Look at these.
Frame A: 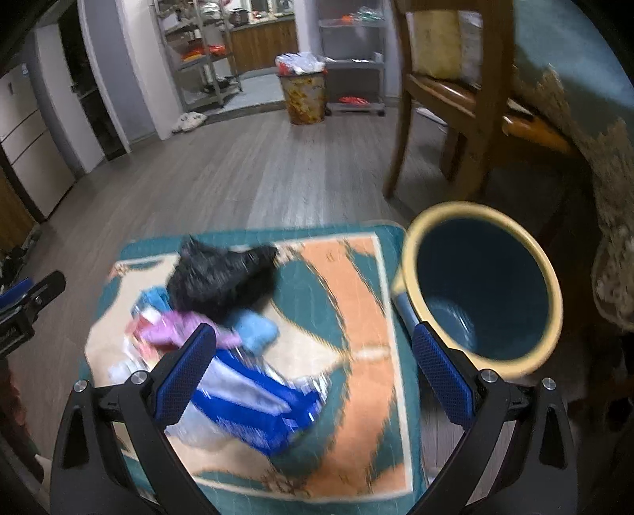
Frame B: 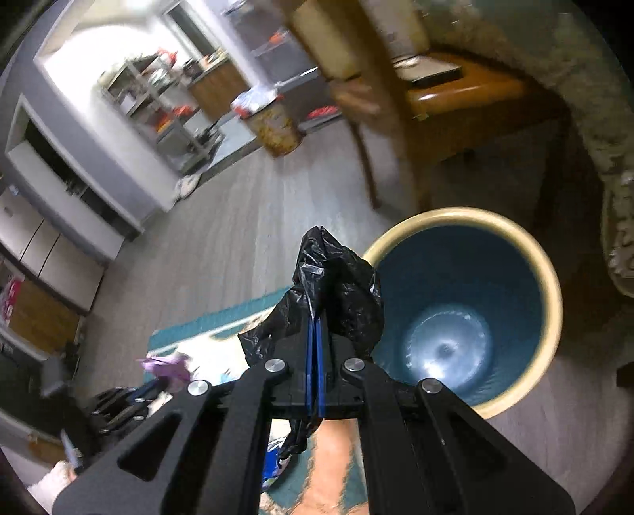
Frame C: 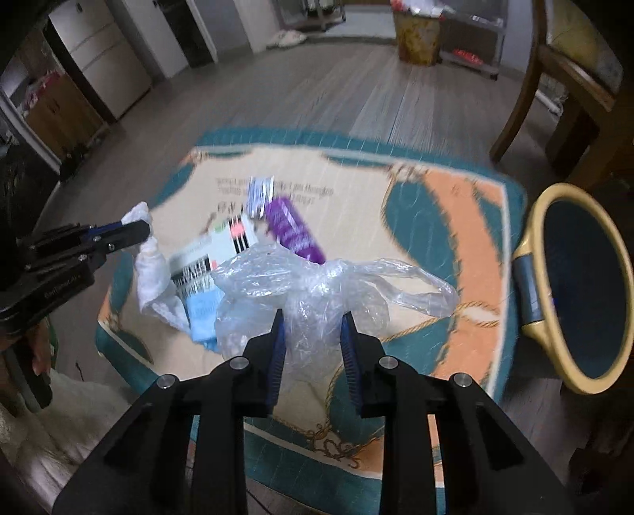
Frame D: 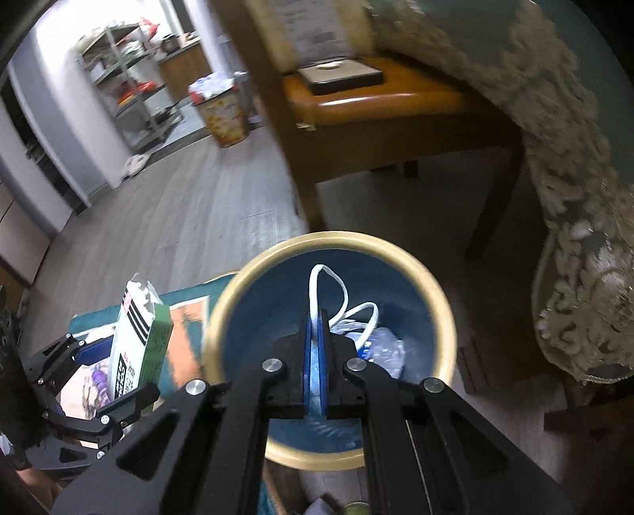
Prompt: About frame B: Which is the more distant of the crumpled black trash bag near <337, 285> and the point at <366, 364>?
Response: The crumpled black trash bag near <337, 285> is the more distant one.

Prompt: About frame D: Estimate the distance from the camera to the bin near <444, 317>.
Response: Estimated at 0.206m.

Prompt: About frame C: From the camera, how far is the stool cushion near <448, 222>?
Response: It's roughly 0.224m from the lens.

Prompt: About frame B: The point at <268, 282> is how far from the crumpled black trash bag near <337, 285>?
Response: The distance is about 0.634m.

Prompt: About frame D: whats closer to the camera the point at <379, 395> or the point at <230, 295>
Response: It's the point at <379, 395>.

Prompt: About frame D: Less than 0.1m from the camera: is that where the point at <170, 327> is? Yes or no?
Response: No.

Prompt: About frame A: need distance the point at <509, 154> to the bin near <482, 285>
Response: Close to 0.253m.

